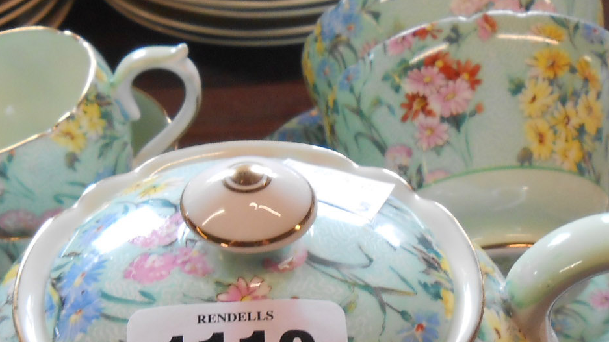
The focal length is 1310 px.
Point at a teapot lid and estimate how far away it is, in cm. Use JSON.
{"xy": [248, 302], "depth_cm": 28.1}
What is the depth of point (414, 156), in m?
0.40
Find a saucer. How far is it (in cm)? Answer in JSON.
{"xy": [598, 302], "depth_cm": 42.0}
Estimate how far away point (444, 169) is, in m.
0.40
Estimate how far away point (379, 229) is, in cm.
29.9
